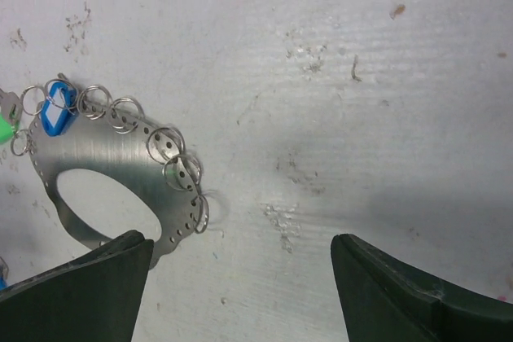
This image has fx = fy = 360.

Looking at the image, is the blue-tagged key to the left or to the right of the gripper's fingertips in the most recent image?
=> left
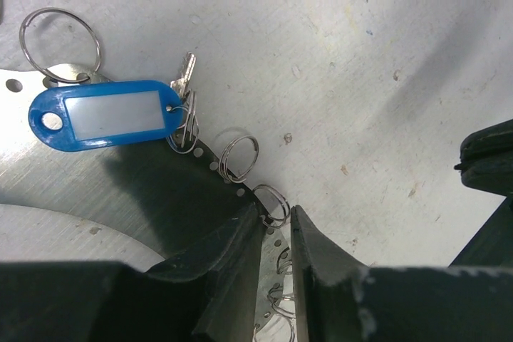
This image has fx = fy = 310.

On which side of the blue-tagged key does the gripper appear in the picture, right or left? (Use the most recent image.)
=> right
